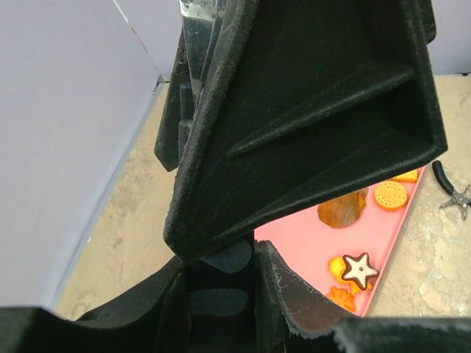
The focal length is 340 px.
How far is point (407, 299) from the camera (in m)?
0.439
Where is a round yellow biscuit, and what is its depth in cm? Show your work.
Pixel: (390, 194)
Opposite edges: (376, 202), (404, 189)
Size in the image = sqrt((404 - 376)^2 + (202 - 189)^2) = 31 px
Real size: about 4.6 cm
Depth = focal length * real size / size in the image = 340 * 4.6 / 31 = 50.5 cm
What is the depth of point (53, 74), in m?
0.591
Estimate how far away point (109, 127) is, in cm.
71.5
